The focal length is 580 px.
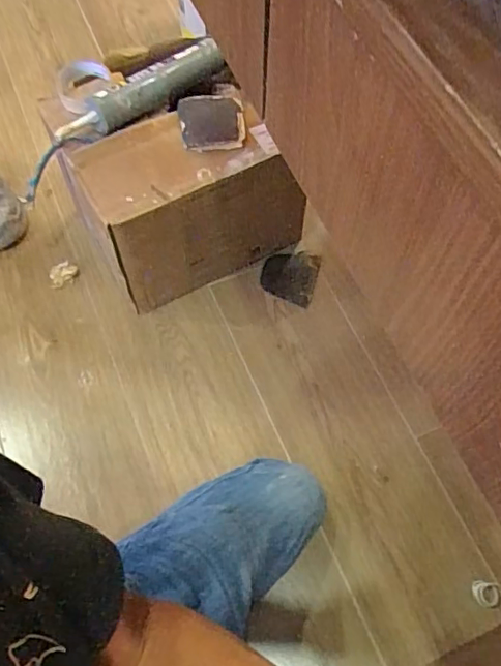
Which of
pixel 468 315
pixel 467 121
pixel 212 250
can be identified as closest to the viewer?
pixel 467 121

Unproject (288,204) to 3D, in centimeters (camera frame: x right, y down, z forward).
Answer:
(6.1, -20.7, 93.3)

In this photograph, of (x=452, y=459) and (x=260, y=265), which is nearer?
(x=452, y=459)

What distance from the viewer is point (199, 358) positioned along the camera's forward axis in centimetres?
97.5

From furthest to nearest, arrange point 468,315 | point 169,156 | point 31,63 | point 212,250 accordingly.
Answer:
point 31,63, point 212,250, point 169,156, point 468,315

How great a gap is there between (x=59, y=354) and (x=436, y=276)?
0.834 meters

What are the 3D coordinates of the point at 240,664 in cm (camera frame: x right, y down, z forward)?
(-0.5, 18.3, 31.5)

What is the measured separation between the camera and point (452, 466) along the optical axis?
2.891ft

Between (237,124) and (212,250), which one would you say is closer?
(237,124)

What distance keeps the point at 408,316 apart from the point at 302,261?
74.9 centimetres

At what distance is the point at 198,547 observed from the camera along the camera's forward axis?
0.622 meters

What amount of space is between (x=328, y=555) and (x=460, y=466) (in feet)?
0.801

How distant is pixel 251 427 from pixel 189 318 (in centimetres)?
22.6

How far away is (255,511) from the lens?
0.685m

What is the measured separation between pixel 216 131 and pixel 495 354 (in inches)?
28.33

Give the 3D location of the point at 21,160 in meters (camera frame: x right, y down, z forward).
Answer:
(-0.469, -0.352, 1.208)

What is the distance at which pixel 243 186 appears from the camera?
86.7cm

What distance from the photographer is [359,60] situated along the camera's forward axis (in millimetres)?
265

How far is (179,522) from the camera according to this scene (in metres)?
0.646

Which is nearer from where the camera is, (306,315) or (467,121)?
(467,121)

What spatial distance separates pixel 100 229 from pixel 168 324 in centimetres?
21.8

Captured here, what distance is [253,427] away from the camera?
92.0cm

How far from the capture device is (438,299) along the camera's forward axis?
288 millimetres
